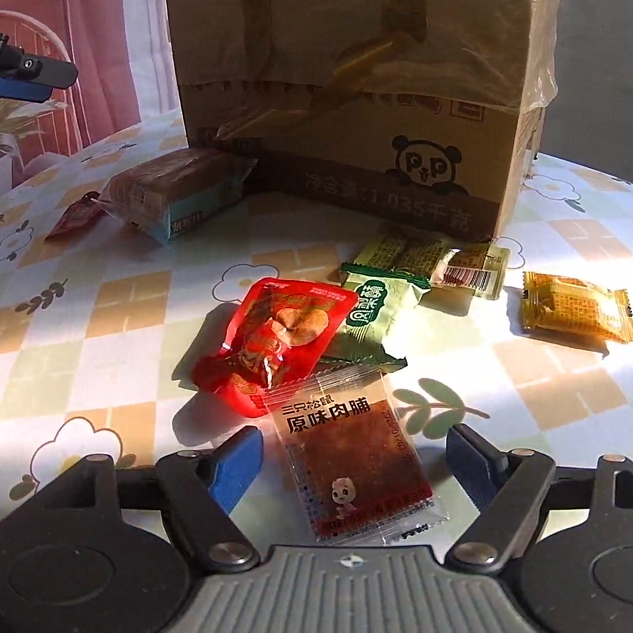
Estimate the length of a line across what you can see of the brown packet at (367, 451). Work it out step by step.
True size ≈ 4.0 cm
Edge pixels: (295, 480), (408, 436)
Size in the image = √((408 − 295)² + (480 − 436)²) = 121 px
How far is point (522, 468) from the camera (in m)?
0.084
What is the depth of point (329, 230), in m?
0.284
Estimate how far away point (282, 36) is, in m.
0.228
